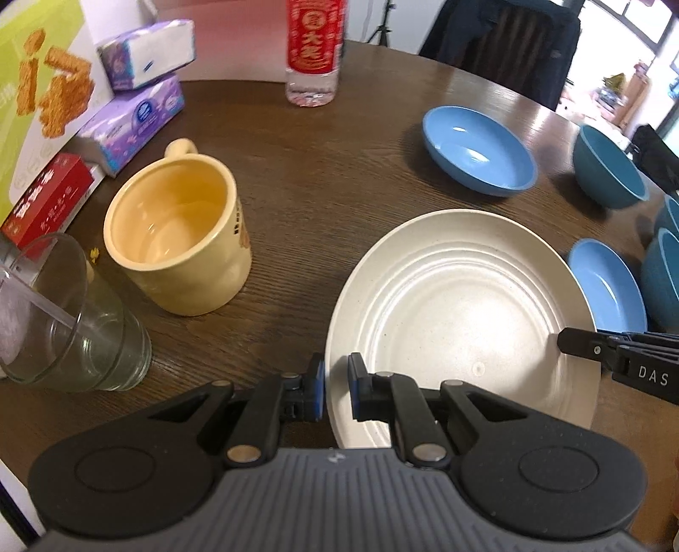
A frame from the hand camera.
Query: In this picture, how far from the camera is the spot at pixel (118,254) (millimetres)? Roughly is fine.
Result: Roughly 160 mm.
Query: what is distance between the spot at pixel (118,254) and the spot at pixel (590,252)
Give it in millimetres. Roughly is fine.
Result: I get 437 mm.
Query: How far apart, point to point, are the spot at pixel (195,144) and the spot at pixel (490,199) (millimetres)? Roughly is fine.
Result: About 338 mm.
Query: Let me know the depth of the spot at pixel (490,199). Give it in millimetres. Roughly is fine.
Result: About 316 mm from the camera.
